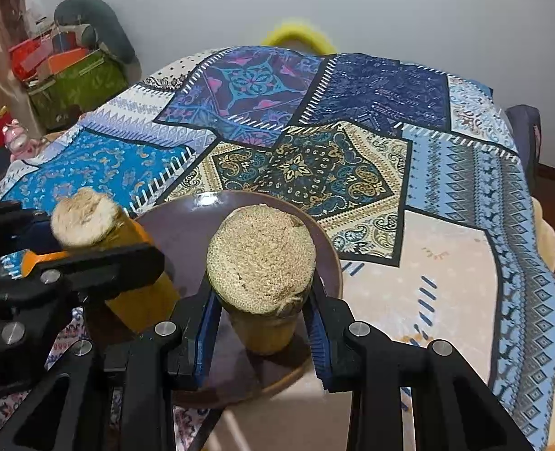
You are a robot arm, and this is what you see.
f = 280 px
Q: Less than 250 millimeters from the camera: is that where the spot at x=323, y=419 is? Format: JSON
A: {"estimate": true}
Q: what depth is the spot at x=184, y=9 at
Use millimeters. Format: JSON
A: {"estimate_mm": 966}
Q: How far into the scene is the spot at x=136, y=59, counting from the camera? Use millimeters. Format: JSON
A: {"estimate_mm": 1214}
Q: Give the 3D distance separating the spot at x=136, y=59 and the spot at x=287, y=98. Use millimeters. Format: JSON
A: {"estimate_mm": 1354}
